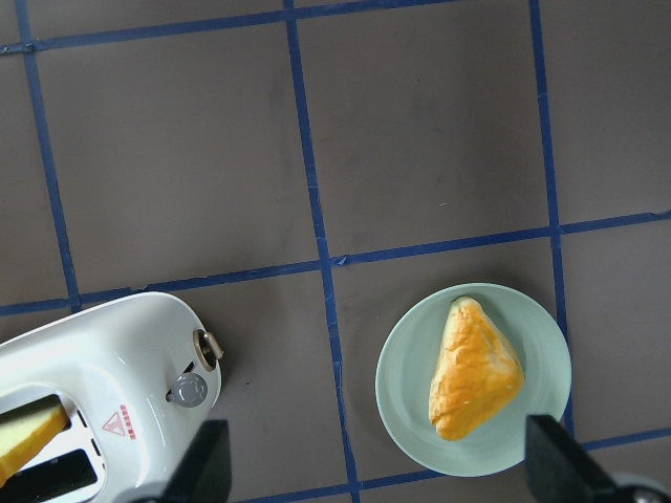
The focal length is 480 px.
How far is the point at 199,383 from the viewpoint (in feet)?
1.126

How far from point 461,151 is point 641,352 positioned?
0.965 ft

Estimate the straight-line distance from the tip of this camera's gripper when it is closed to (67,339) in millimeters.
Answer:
264

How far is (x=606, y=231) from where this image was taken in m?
0.502

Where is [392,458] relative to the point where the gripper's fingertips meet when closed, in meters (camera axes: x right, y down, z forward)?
(0.043, 0.163, 0.353)

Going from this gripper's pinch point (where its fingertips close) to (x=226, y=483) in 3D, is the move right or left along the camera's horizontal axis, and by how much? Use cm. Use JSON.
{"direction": "left", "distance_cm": 4.4}

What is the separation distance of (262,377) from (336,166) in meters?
0.225

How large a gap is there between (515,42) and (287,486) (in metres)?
0.506

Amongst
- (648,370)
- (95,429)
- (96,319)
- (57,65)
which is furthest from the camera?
(648,370)

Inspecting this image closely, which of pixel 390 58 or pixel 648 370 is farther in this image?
pixel 648 370

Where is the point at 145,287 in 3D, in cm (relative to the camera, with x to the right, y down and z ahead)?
(-19.2, 3.8, 47.3)

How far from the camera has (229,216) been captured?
0.471 meters

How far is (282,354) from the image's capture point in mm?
491

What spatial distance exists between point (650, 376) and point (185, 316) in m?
0.492

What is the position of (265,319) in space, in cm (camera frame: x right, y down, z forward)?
(-7.6, 7.1, 48.5)

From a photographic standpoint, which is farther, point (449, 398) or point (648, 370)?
point (648, 370)

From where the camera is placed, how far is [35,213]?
457mm

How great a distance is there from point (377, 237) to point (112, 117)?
27.6 cm

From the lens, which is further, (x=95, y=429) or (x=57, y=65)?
(x=57, y=65)

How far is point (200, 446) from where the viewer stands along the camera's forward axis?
12.5 centimetres

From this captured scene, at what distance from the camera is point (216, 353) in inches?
17.37

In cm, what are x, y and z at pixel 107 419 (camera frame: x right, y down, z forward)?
(-15.5, 11.4, 32.0)

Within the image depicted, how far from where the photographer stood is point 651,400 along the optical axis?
52.8 cm

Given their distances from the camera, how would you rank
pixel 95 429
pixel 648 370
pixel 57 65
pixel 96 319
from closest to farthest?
pixel 95 429
pixel 96 319
pixel 57 65
pixel 648 370

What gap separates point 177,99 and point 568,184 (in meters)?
0.395

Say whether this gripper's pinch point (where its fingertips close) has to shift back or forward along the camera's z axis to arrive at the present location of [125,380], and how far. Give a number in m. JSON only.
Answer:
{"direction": "forward", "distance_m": 0.162}

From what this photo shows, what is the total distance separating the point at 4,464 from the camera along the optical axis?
0.271 metres
